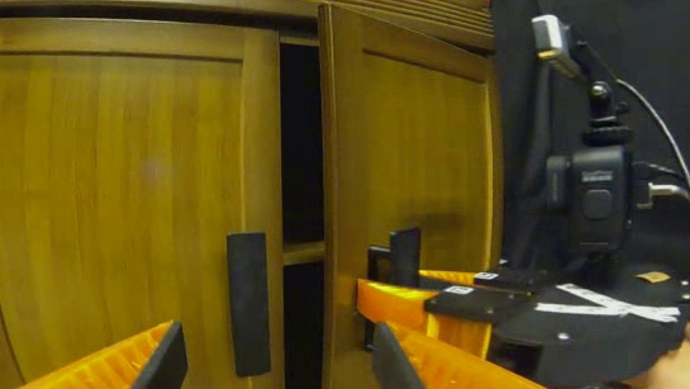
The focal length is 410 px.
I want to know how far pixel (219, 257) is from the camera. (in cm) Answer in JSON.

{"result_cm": 29.4}

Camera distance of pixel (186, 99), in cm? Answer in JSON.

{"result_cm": 27.2}

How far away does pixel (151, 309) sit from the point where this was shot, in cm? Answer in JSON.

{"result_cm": 27.0}

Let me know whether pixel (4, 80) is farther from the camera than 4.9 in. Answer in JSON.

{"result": true}

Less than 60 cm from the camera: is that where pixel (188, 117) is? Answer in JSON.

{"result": true}

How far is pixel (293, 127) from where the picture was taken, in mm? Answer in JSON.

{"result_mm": 343}

